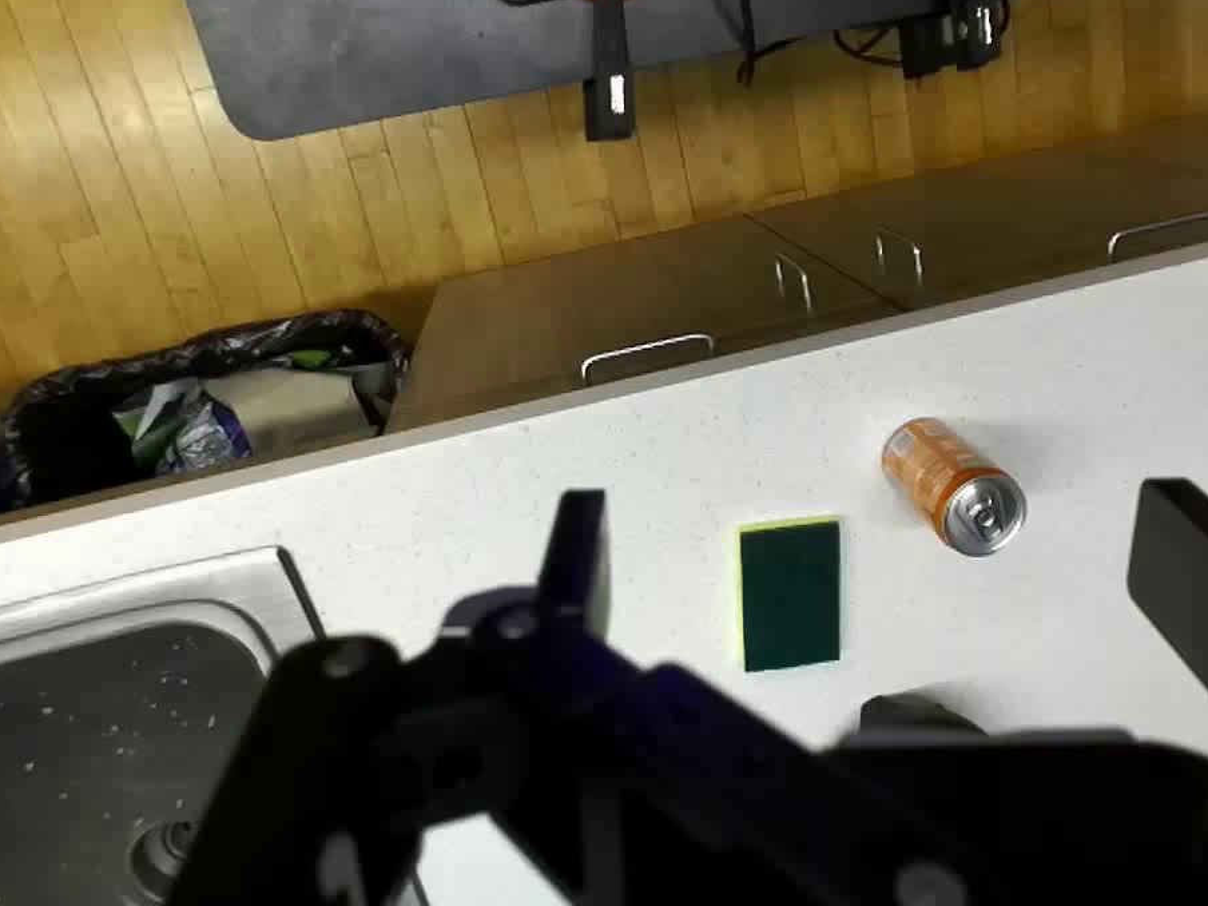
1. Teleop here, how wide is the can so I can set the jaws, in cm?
5.3
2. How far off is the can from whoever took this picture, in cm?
59.3
